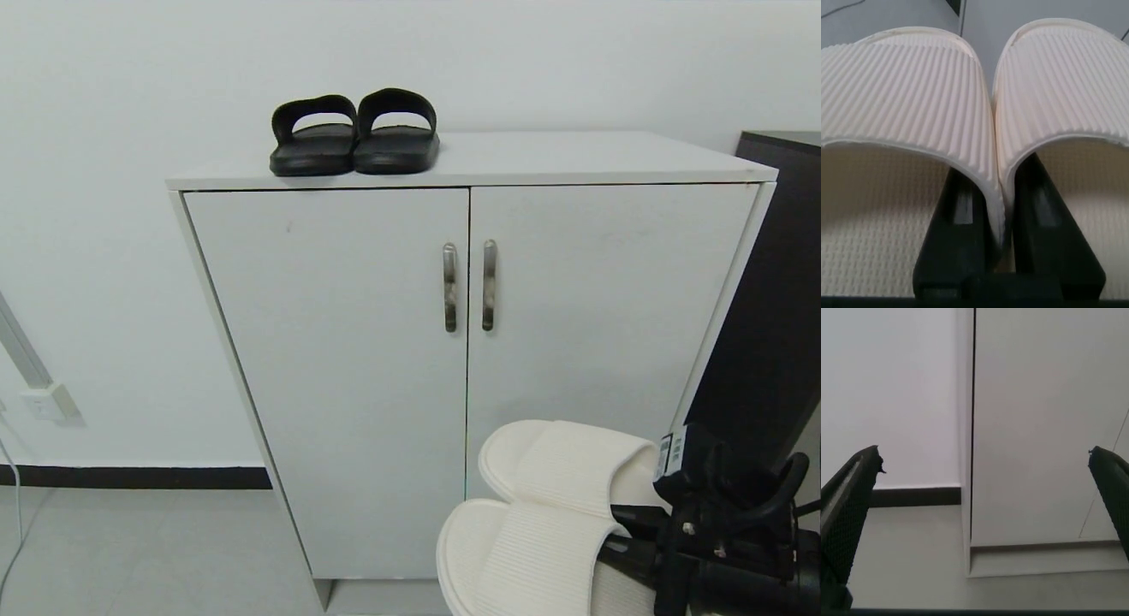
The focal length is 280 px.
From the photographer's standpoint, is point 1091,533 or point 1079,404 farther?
point 1091,533

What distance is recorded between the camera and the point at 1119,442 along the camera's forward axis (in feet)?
1.318

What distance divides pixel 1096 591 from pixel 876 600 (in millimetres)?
439

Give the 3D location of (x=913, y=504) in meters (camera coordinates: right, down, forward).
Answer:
(-0.159, 0.107, 0.696)

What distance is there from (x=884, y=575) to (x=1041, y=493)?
14.53 inches

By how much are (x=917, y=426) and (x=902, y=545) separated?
26.9 centimetres

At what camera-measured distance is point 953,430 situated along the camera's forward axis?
1.992ft

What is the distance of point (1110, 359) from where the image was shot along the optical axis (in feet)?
1.080

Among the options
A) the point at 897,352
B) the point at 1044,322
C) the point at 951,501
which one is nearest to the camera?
the point at 1044,322

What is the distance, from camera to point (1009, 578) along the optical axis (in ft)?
1.896

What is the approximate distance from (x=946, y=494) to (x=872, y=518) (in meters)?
0.190

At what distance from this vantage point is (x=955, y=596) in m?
0.543

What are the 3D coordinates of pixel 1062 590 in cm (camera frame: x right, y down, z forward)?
(17.6, 26.1, 56.4)

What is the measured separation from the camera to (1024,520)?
47.8 centimetres

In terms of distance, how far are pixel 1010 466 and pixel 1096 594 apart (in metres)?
0.363

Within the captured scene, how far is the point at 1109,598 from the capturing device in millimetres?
558

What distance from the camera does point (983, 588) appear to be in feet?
1.829

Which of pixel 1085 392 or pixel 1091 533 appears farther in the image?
pixel 1091 533

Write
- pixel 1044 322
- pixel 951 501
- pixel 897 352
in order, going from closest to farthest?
pixel 1044 322, pixel 897 352, pixel 951 501

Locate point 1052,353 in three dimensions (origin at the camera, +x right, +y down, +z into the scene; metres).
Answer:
(0.085, -0.120, 0.315)

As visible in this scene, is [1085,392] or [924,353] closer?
[1085,392]

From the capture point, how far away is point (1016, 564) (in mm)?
590

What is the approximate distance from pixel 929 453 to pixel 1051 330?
398mm
